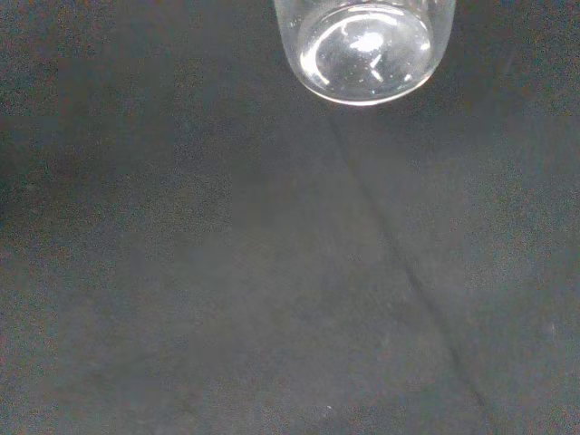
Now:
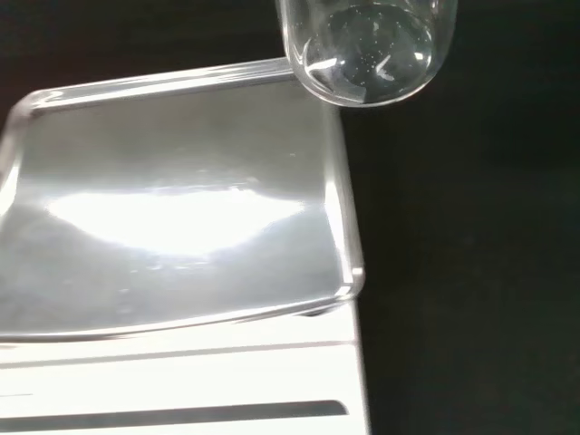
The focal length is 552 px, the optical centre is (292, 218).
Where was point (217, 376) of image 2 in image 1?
out of view
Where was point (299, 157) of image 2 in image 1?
out of view
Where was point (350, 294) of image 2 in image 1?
out of view
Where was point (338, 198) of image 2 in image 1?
out of view
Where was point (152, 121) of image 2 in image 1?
out of view
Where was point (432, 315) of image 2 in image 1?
out of view
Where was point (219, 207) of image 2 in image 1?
out of view
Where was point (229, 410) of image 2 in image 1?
out of view
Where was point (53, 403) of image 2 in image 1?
out of view
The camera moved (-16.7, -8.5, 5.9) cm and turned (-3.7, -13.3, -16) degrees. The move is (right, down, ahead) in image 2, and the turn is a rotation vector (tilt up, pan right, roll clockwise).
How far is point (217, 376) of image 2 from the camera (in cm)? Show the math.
Same point in image 1: out of view, so can't triangulate
Estimated depth ~ 23.4 cm
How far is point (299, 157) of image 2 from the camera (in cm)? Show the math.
Same point in image 1: out of view, so can't triangulate
Estimated depth ~ 27.9 cm
